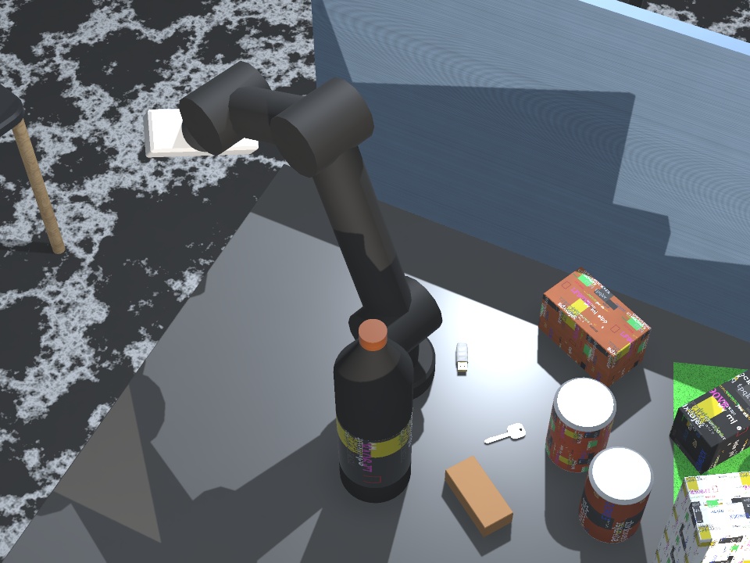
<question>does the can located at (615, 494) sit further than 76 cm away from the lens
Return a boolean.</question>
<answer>True</answer>
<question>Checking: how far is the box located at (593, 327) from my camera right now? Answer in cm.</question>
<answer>168</answer>
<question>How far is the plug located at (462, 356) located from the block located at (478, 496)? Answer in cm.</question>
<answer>21</answer>
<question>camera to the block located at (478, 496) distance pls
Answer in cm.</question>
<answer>160</answer>
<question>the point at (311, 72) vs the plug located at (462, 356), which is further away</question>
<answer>point at (311, 72)</answer>
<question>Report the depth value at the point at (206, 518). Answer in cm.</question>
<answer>162</answer>
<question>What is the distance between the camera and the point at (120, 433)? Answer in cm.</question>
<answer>168</answer>
